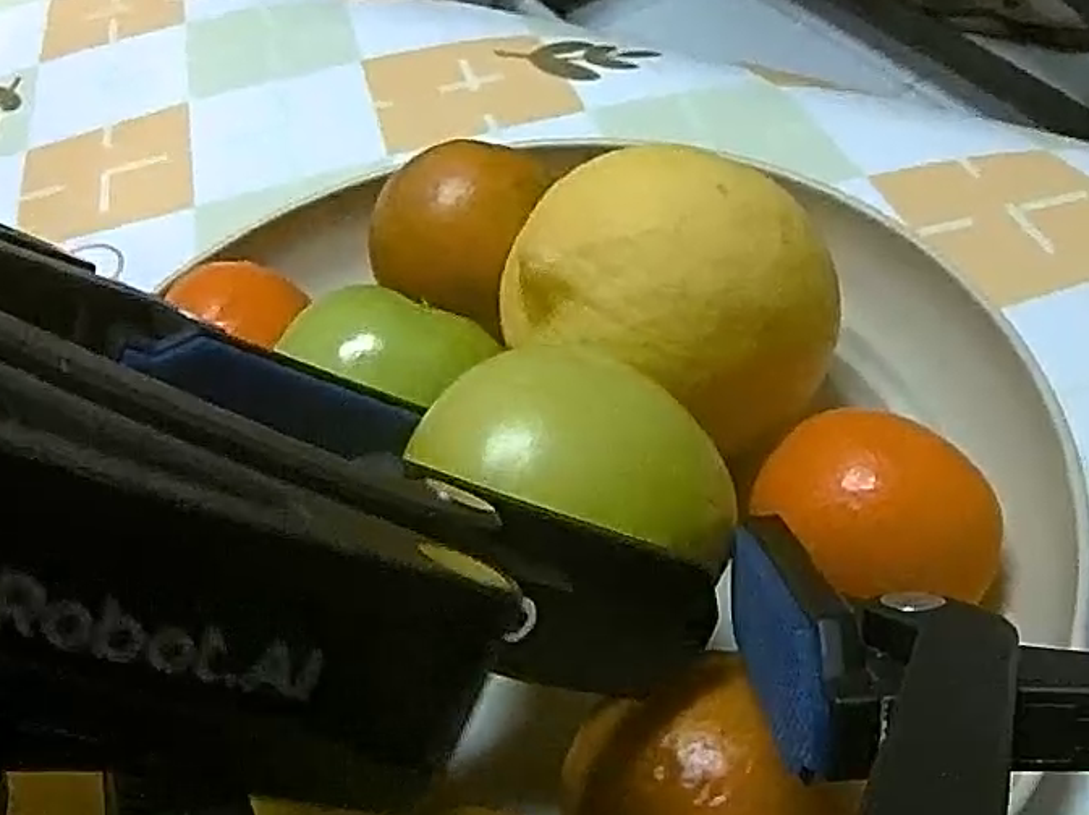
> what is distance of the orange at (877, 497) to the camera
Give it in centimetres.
about 18.1 centimeters
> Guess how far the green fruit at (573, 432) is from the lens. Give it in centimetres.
about 14.2 centimeters
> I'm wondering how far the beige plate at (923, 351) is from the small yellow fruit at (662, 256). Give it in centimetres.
about 6.3 centimeters
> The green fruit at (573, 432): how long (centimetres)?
about 3.8 centimeters
